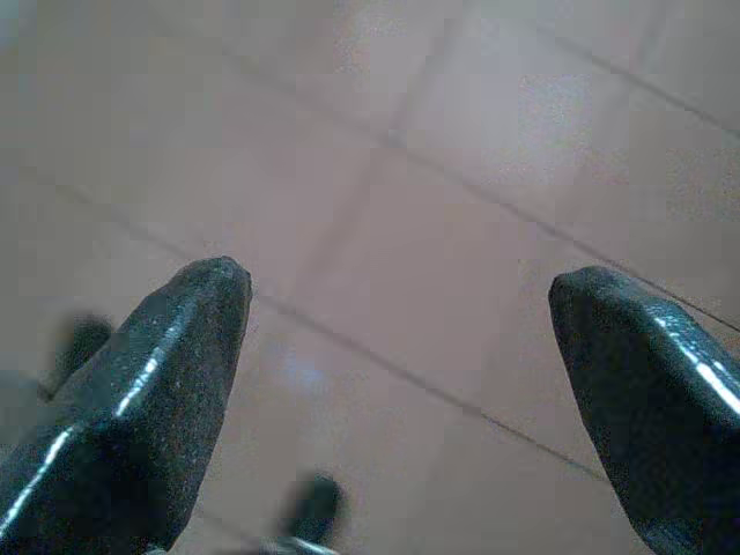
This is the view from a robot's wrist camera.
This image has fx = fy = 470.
The camera sees the spot at pixel [184, 19] at a depth of 83 cm.
The distance between the lens and the spot at pixel [185, 509] is 7 cm.
Measured in 3D, the distance from the spot at pixel [512, 424] to the spot at pixel [525, 111] is 50 cm.
Comparing the spot at pixel [177, 402] with the spot at pixel [649, 27], the object at greater depth is the spot at pixel [649, 27].
Measured in 3D, the distance from the spot at pixel [184, 19] to the spot at pixel [670, 426] is 97 cm.
The spot at pixel [512, 424] sits 68 cm from the camera.
